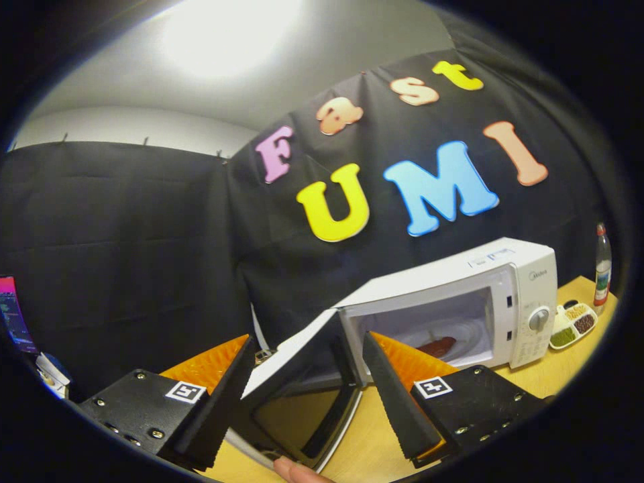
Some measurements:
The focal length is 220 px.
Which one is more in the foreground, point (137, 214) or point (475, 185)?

Point (475, 185)

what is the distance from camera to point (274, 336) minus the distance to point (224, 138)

Approx. -32.9 inches

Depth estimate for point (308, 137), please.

Approx. 38.3 inches

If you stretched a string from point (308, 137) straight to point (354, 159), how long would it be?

Approx. 12.2 inches

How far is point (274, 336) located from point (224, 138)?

Approx. 80.9 inches

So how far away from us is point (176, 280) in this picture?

Approx. 32.5 inches

